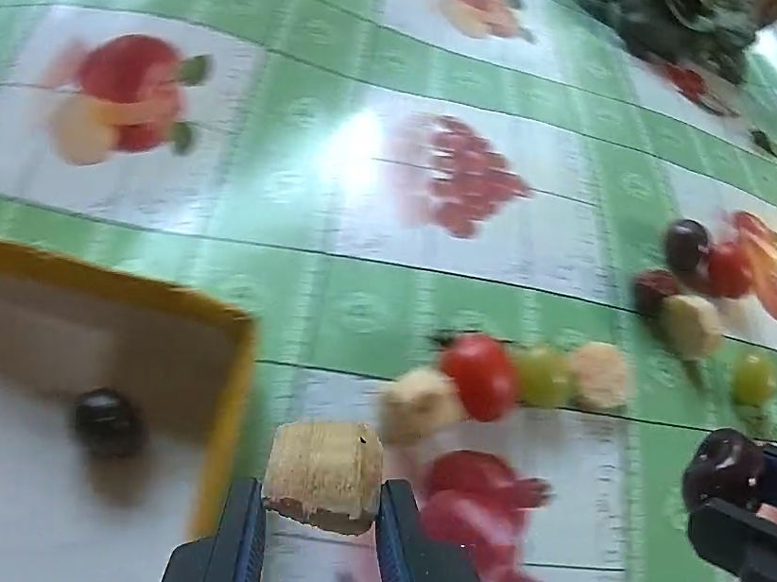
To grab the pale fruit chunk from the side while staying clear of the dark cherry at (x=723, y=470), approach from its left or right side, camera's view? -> Left
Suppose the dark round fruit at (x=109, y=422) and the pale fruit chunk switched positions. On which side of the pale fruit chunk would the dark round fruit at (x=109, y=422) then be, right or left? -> Right
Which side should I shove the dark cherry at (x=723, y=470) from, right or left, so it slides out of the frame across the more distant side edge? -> Right
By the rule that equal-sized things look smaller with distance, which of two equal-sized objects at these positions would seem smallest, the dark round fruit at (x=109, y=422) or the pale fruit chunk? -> The dark round fruit
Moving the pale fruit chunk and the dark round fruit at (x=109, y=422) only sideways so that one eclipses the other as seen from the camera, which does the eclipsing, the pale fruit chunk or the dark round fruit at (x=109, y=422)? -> The pale fruit chunk
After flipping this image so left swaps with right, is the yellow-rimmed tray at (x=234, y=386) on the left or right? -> Right
